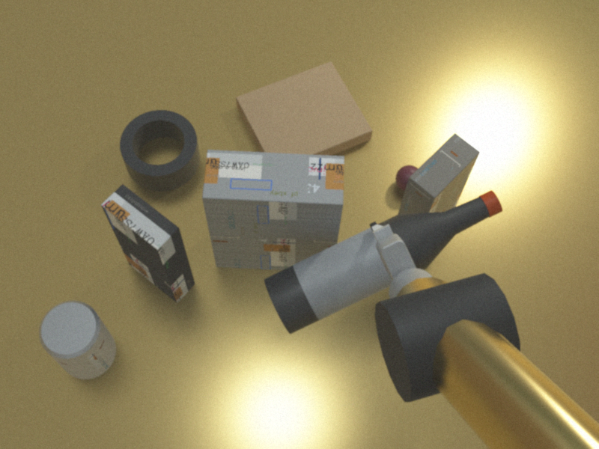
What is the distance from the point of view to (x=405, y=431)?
1.01 metres

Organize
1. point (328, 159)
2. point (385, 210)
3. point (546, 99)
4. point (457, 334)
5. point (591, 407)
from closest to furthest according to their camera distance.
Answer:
point (457, 334)
point (328, 159)
point (591, 407)
point (385, 210)
point (546, 99)

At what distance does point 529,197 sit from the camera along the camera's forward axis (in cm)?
115.9

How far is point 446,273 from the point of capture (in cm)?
110.4

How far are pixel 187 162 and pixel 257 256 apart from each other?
0.18 meters

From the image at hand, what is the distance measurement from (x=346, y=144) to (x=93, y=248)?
403mm

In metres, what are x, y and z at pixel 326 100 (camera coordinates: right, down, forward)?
(0.042, -0.191, 1.194)

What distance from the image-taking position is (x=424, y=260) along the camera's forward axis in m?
0.93

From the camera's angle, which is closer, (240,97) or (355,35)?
(240,97)

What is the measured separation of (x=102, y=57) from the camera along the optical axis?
1253 millimetres

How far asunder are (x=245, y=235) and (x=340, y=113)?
0.29 meters

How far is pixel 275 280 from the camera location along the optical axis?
0.95m

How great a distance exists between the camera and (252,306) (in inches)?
42.43

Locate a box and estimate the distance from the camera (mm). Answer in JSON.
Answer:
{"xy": [305, 114], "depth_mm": 1182}

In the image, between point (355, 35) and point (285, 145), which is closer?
point (285, 145)

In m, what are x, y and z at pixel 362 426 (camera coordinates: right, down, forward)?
(0.082, 0.264, 1.010)

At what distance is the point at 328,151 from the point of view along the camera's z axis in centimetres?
116.7

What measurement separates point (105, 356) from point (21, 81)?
497 millimetres
